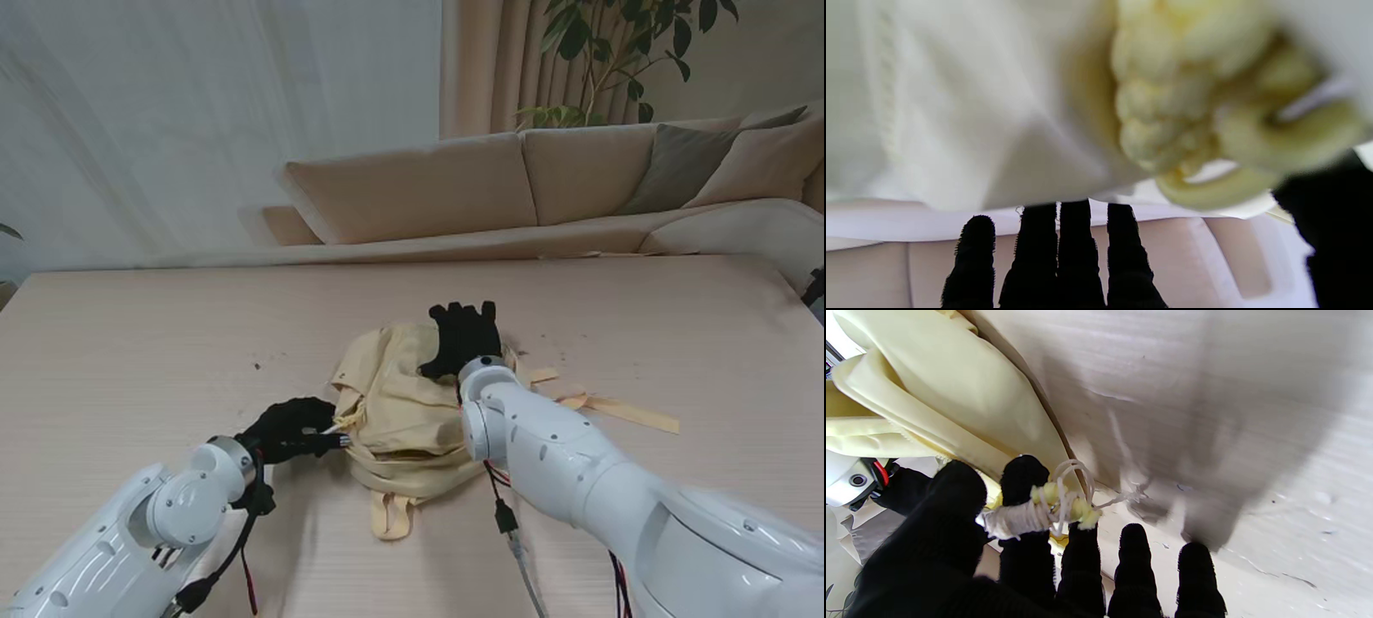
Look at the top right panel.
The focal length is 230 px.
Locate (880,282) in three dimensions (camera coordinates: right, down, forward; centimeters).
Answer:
(-24.4, 15.1, 26.7)

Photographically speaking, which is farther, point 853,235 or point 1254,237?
point 1254,237

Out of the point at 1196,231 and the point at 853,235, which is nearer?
the point at 853,235

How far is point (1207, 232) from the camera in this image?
37.4 centimetres

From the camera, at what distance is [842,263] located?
0.268 metres

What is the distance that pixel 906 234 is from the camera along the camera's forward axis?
0.916ft

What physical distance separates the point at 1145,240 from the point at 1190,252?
0.242 ft

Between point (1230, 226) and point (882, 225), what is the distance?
500 millimetres

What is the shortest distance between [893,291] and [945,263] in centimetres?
5.8

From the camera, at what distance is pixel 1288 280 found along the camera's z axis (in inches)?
15.07

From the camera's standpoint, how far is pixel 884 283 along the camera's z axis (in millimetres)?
268

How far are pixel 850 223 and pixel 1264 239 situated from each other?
600mm

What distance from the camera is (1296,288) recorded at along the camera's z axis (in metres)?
0.382

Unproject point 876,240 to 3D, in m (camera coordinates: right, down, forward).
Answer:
(-0.255, 0.103, 0.275)

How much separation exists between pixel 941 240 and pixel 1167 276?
0.310 meters

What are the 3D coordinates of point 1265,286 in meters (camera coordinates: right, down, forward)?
(0.281, 0.213, 0.370)

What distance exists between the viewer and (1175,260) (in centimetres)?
34.8

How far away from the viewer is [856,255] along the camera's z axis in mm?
272

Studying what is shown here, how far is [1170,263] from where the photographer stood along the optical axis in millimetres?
345

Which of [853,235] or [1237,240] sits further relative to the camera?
[1237,240]

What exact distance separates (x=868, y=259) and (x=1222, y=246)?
491 millimetres
